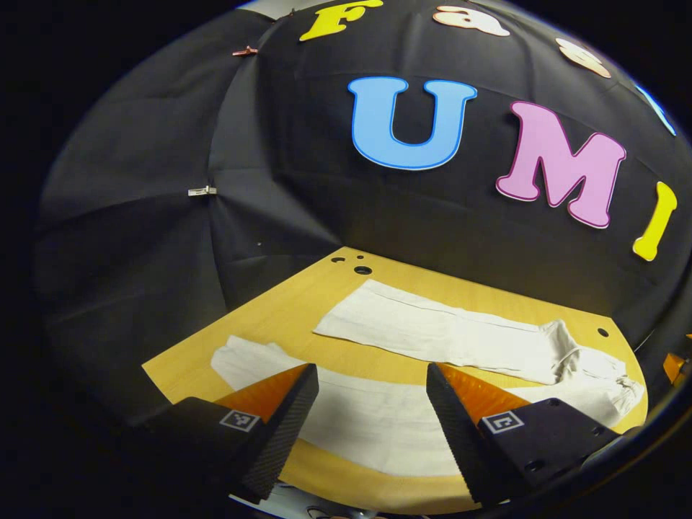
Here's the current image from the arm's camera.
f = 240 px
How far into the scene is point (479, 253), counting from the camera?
0.55 m
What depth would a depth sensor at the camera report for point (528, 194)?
0.40 m
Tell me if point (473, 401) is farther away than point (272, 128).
no
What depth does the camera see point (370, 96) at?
0.44 m
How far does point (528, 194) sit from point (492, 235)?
0.16 m
